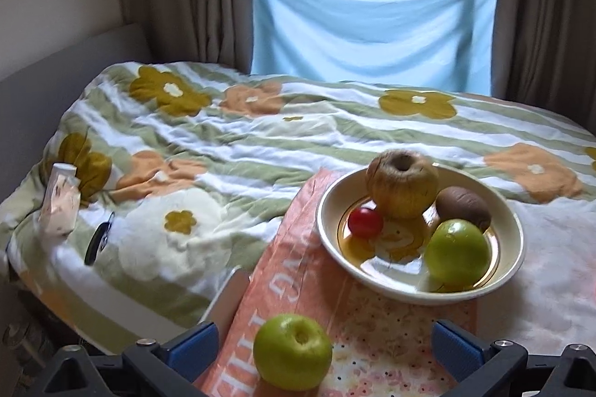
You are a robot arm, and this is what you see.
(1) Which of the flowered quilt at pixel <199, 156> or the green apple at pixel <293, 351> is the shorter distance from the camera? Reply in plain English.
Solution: Comparing the flowered quilt at pixel <199, 156> with the green apple at pixel <293, 351>, the nearer to the camera is the green apple.
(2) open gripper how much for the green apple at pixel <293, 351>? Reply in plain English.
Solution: The estimated width of the green apple at pixel <293, 351> is 51mm.
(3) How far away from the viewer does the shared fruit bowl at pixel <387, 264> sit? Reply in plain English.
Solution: The shared fruit bowl at pixel <387, 264> lies at roughly 301mm from the camera.
